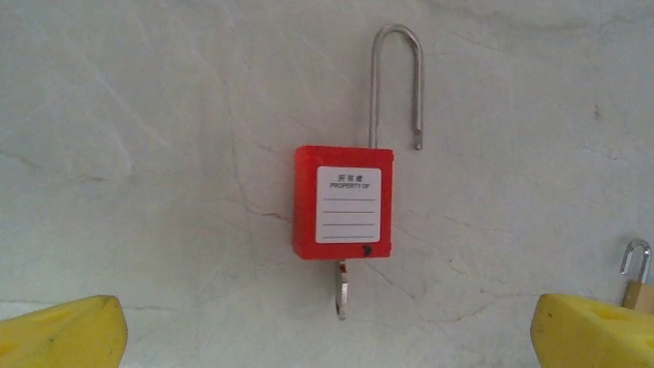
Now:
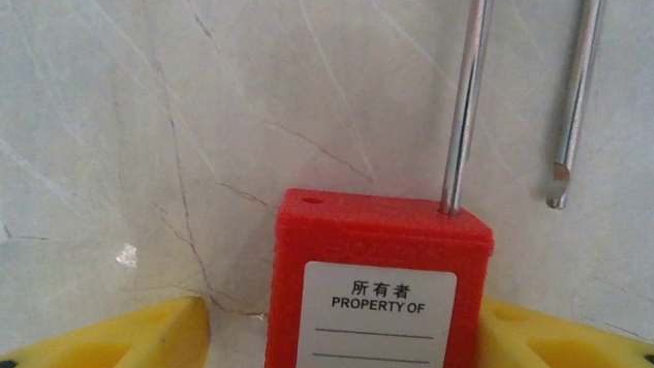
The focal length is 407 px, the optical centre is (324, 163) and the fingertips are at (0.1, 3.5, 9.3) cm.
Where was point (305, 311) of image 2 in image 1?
[318, 191]
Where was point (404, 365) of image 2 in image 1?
[364, 214]
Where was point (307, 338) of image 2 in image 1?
[320, 204]
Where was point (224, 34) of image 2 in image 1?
[257, 68]
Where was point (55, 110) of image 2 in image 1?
[169, 102]
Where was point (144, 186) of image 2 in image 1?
[212, 142]
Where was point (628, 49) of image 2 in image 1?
[434, 81]
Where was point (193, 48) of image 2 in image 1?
[242, 75]
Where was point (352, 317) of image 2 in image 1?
[340, 192]
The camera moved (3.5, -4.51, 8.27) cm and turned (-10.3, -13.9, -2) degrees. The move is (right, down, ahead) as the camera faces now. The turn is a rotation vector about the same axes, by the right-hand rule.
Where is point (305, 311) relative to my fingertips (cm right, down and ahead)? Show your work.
In image 1: (318, 191)
Lens distortion: small
Corrected for the turn = (318, 191) rotated by (10.3, 13.9, 2) degrees = (419, 119)
Parallax in y = 119 − 311 = -192 px
Pixels from centre = 119 − 163 = -44 px
Depth = (focal length × move down − pixels from centre × move ahead) / parallax = (407 × (-4.51) − (-44) × 8.27) / (-192) = (-1835.57 − (-363.88)) / (-192) = -1471.69 / (-192) = 7.7 cm
Right of the camera = (x − centre x) × depth / focal length = (305 − 324) × 7.7 / 407 = -0.4 cm
Down from the camera = (y − centre y) × depth / focal length = (311 − 163) × 7.7 / 407 = 2.8 cm
From the fingertips = (right, down, depth) − fingertips = (-0.4, 2.8, 7.7) − (0.1, 3.5, 9.3) = (-0.5, -0.7, -1.6) cm
Between the fingers? maybe
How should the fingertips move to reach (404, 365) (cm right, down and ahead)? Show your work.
In image 1: (364, 214)
Lens distortion: small
Corrected for the turn = (364, 214) rotated by (10.3, 13.9, 2) degrees = (467, 144)
Parallax in y = 144 − 365 = -221 px
Pixels from centre = 144 − 163 = -19 px
Depth = (focal length × move down − pixels from centre × move ahead) / parallax = (407 × (-4.51) − (-19) × 8.27) / (-221) = (-1835.57 − (-157.13)) / (-221) = -1678.44 / (-221) = 7.6 cm
Right of the camera = (x − centre x) × depth / focal length = (404 − 324) × 7.6 / 407 = 1.5 cm
Down from the camera = (y − centre y) × depth / focal length = (365 − 163) × 7.6 / 407 = 3.8 cm
From the fingertips = (right, down, depth) − fingertips = (1.5, 3.8, 7.6) − (0.1, 3.5, 9.3) = (1.4, 0.3, -1.7) cm
Between the fingers? yes
